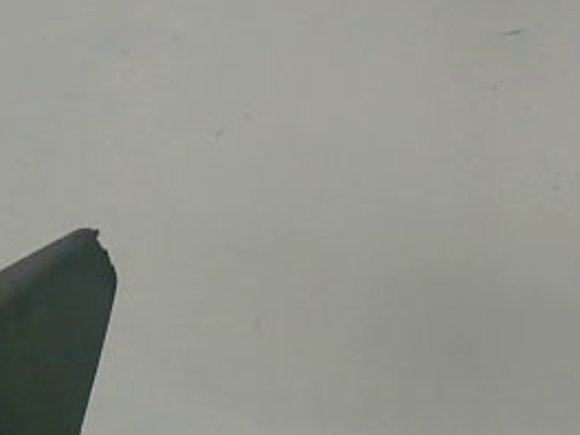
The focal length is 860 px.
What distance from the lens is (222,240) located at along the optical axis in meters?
0.409

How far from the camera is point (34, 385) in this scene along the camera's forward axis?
0.121m

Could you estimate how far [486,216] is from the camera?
0.394 meters

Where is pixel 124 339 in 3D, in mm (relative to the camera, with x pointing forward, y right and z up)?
(396, -73, -54)

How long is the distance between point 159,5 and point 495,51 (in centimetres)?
18.6

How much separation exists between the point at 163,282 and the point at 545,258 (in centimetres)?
17.5

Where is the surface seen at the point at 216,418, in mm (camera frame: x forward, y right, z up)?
(375, -30, -84)

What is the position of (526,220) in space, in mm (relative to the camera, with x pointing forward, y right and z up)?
(390, 109, -1)

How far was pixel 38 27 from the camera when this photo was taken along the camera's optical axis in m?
0.480

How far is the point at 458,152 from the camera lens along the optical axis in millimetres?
410

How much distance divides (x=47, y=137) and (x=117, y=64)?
5.3 cm

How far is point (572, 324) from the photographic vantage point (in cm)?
36.7

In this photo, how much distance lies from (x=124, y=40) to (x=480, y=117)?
19.6 cm

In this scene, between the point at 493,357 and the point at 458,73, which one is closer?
the point at 493,357

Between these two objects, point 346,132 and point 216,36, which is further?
point 216,36

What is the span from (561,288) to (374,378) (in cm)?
9.1

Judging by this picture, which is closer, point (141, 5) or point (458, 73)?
point (458, 73)

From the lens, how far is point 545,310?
0.371m

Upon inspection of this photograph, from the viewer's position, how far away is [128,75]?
45.7cm

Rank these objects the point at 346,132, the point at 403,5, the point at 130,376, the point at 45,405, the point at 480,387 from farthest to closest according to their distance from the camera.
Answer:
the point at 403,5 → the point at 346,132 → the point at 130,376 → the point at 480,387 → the point at 45,405

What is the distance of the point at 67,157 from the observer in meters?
0.441

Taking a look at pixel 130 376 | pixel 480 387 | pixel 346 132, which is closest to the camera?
pixel 480 387

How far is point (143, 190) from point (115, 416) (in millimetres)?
108
